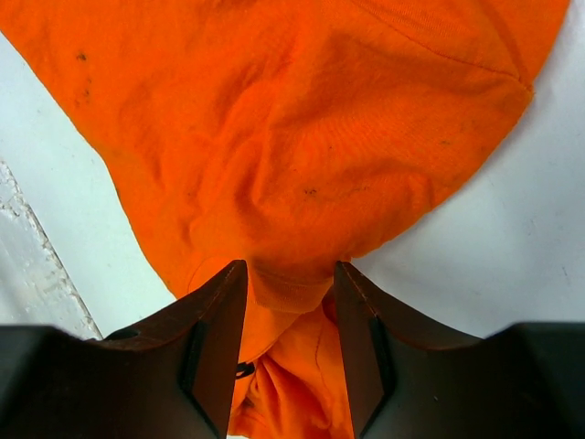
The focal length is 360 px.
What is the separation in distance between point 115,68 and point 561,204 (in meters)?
0.22

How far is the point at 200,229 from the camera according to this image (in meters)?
0.19

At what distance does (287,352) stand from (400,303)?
0.382 ft

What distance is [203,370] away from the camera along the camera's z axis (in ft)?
0.27

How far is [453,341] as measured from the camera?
0.07 meters

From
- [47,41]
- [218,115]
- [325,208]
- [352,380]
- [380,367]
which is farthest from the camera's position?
[47,41]

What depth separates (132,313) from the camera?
1.070ft

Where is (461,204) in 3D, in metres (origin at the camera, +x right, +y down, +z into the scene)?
(0.071, -0.006, 0.148)

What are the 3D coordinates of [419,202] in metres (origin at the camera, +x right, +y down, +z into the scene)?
(0.052, -0.006, 0.145)

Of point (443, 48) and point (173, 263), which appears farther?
point (173, 263)

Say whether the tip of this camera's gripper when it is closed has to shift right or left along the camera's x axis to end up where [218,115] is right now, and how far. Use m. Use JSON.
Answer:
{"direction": "left", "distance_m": 0.035}

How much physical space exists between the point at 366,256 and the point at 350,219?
0.04m

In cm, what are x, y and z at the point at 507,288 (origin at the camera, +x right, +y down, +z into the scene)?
(9.1, 2.9, 14.9)

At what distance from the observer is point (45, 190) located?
334mm

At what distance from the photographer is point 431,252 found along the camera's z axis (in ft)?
0.53

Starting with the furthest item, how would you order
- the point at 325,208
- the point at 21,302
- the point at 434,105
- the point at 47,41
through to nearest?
the point at 21,302 > the point at 47,41 > the point at 325,208 > the point at 434,105

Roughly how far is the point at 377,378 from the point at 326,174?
0.09 meters

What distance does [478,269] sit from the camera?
0.15 m

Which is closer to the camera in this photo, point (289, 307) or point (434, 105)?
point (434, 105)

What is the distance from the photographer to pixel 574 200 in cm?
12.7

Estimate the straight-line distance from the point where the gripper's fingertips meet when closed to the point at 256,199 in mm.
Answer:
37

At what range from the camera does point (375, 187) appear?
147 mm

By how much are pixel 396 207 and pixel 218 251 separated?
0.286 ft

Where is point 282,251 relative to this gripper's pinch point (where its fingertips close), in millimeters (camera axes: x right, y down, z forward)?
(-3, -6, 11)

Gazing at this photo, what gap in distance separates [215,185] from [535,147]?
0.14 meters

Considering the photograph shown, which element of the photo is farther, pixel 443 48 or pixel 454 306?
pixel 454 306

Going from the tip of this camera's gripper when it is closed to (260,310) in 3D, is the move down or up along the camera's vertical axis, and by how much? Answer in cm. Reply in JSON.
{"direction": "down", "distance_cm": 2.2}
